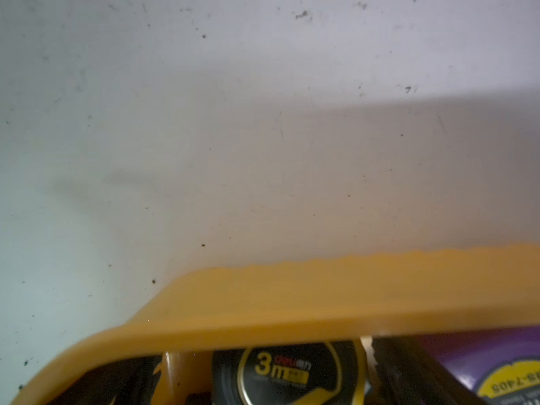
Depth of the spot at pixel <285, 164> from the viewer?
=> Close to 10.9 centimetres.
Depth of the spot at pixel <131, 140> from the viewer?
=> Close to 10.7 centimetres.
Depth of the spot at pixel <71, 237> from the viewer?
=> Close to 11.3 centimetres.
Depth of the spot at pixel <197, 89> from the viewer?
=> Close to 10.4 centimetres.
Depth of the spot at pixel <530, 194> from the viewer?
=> Close to 11.2 centimetres.
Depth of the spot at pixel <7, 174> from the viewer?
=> Close to 10.9 centimetres.
